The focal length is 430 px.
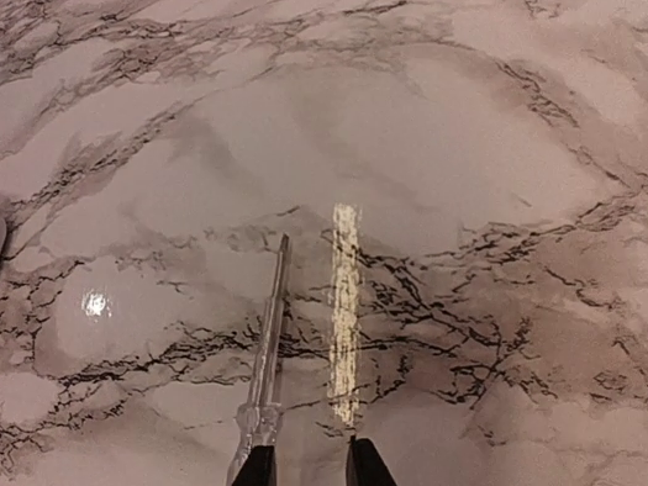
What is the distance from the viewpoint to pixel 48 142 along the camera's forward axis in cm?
18.6

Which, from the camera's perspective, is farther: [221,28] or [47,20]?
[47,20]

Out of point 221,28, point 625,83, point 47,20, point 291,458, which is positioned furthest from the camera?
point 47,20

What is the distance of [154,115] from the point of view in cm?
17.8

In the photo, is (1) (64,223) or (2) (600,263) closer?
(2) (600,263)

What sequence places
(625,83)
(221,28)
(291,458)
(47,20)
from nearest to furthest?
(291,458)
(625,83)
(221,28)
(47,20)

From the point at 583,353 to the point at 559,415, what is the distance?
2.3 cm

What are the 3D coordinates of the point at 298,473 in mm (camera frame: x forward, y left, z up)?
(128, 8, -77)

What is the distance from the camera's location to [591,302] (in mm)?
129

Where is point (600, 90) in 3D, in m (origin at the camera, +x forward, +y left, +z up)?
(0.151, -0.121, 0.066)

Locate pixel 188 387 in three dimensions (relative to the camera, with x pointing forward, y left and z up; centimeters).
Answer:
(14.1, 4.8, -5.2)

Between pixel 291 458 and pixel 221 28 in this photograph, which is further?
pixel 221 28

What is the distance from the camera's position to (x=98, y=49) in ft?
0.658

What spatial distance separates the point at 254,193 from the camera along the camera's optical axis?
0.159m

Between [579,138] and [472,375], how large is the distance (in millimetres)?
102

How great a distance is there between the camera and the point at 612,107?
0.148 m

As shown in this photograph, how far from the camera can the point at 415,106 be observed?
16.0cm

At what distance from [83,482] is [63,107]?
0.609 feet

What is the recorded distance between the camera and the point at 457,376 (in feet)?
0.427

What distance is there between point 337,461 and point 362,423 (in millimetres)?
15

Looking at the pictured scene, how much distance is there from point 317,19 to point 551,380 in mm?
179

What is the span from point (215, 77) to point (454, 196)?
116 millimetres

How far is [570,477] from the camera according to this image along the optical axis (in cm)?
11.4
